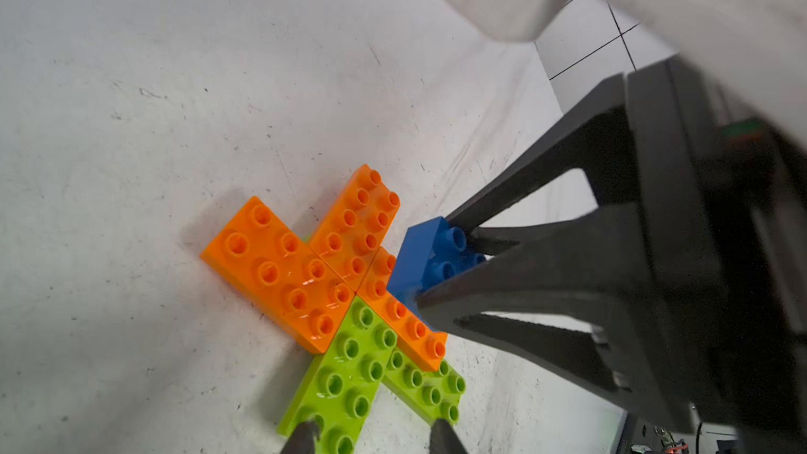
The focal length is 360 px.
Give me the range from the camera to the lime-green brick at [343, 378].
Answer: 14.9 cm.
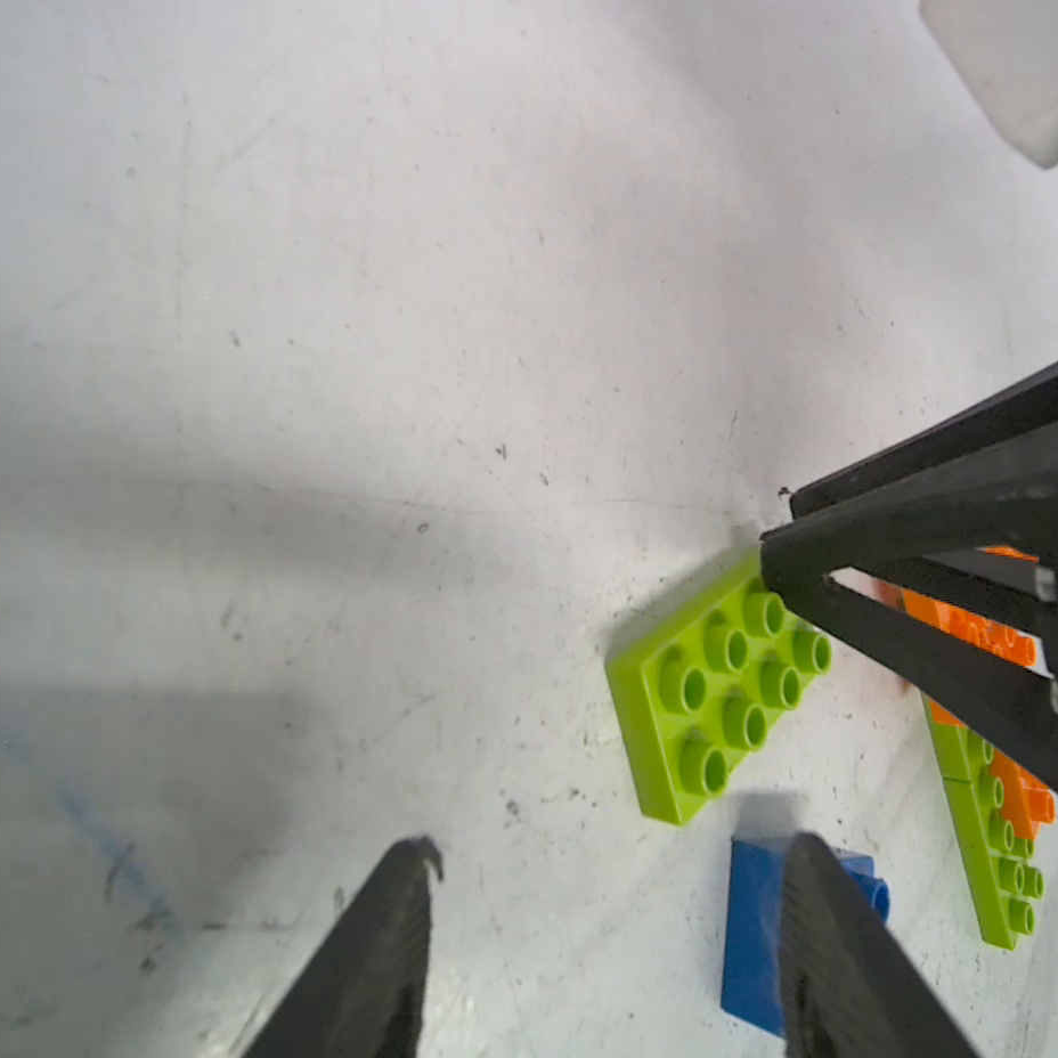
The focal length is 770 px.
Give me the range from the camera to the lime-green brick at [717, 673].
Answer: 16.2 cm.
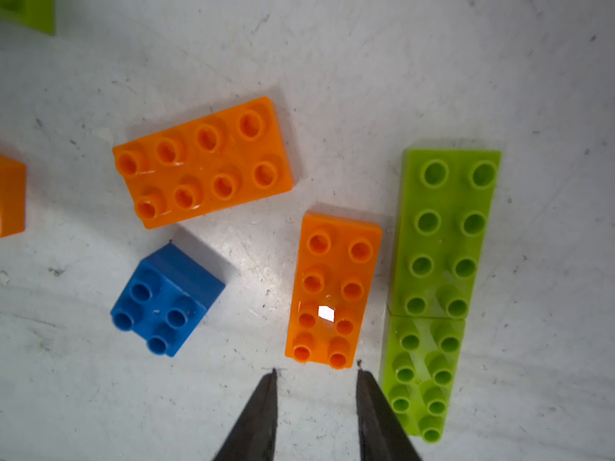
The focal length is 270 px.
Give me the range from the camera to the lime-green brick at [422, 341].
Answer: 11.6 cm.
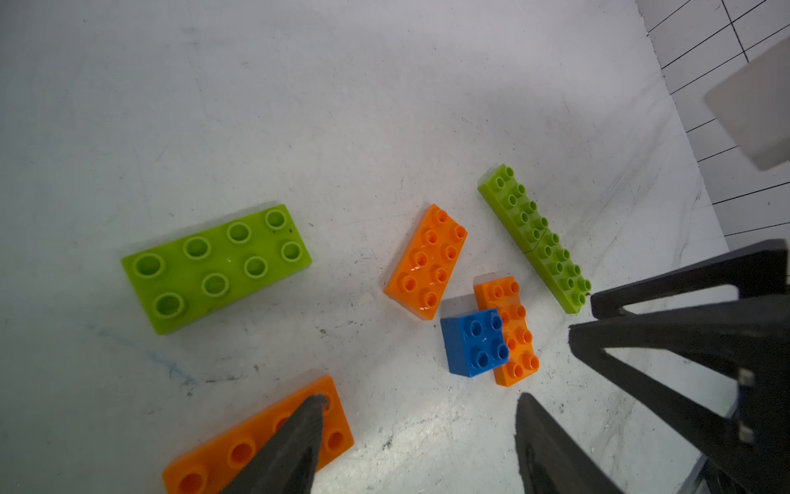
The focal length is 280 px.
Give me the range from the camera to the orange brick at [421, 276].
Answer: 16.3 cm.
